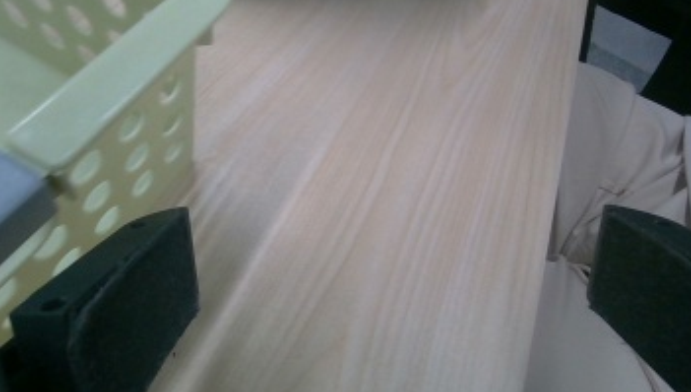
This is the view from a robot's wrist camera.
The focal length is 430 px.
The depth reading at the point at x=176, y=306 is 82 millimeters.
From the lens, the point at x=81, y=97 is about 75 millimeters away.
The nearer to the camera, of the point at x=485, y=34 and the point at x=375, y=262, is the point at x=375, y=262.
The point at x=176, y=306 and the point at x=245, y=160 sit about 98 millimeters from each other.
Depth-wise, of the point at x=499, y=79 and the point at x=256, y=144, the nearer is the point at x=256, y=144.
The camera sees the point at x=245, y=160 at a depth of 173 millimeters.
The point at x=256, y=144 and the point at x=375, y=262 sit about 69 millimeters from each other.
